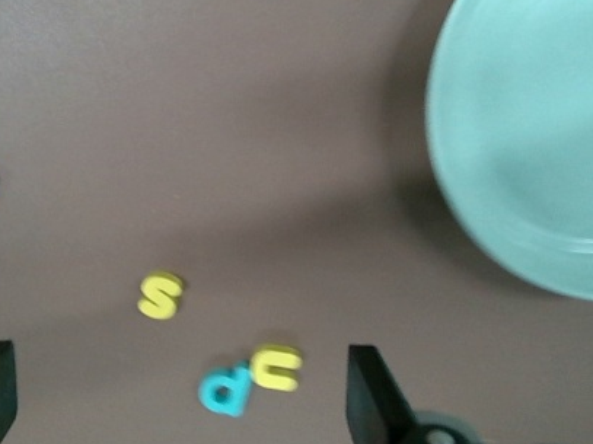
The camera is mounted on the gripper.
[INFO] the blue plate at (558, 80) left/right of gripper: right
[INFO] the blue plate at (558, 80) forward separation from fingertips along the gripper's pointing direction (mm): 113
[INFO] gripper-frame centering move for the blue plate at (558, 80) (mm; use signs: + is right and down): 172, -81
